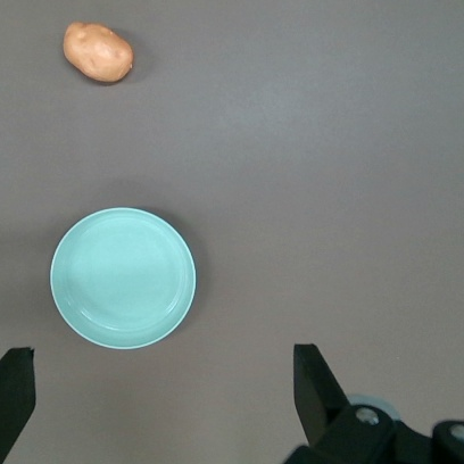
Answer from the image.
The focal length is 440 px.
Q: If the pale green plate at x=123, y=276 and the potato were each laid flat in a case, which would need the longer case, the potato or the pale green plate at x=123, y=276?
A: The pale green plate
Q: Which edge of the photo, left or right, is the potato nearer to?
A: Left
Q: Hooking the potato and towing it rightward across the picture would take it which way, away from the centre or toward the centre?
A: Toward the centre
